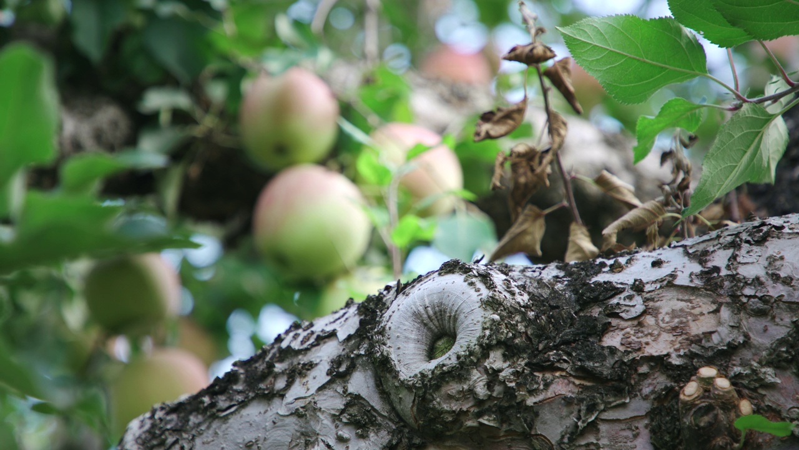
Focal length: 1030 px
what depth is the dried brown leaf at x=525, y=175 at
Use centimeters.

Maybe 47.1 centimeters.

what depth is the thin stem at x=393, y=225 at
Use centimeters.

Maybe 62.6 centimeters.

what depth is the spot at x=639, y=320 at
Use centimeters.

Maybe 38.3 centimeters.

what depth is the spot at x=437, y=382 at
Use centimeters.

Maybe 37.7 centimeters.

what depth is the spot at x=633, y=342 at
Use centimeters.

Maybe 37.8 centimeters.

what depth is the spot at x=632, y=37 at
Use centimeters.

Maybe 41.0 centimeters.

